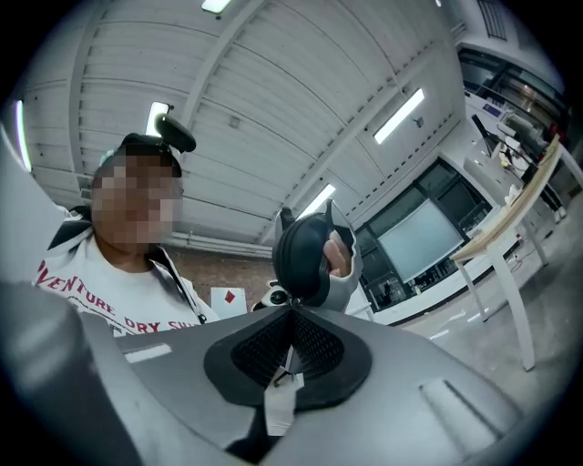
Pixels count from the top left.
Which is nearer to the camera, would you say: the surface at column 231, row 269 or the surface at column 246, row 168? surface at column 246, row 168
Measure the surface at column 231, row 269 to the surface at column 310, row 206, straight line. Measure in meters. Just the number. 2.12
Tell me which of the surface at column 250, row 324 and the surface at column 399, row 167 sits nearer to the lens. surface at column 250, row 324
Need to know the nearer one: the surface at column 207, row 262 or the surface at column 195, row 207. surface at column 195, row 207
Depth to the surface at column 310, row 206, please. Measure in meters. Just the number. 2.44
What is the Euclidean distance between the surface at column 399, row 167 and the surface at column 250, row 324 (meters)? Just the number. 3.84
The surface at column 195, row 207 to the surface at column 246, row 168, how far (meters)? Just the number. 1.18
